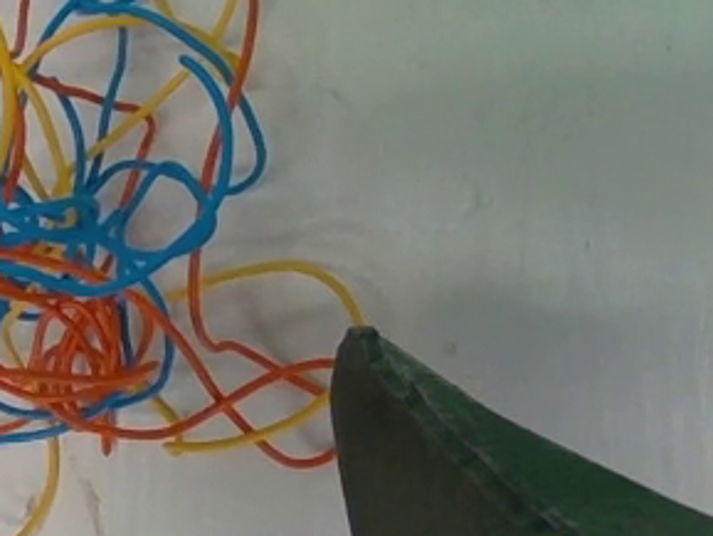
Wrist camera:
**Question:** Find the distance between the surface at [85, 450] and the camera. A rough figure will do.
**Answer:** 23 centimetres, roughly.

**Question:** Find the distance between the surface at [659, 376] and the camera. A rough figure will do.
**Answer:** 20 centimetres, roughly.

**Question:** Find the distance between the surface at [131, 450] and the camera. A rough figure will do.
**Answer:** 23 centimetres, roughly.

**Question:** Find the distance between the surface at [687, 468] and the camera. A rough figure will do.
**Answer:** 20 centimetres, roughly.

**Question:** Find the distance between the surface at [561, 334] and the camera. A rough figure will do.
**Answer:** 21 centimetres, roughly.

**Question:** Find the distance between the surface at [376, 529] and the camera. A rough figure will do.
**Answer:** 13 centimetres, roughly.

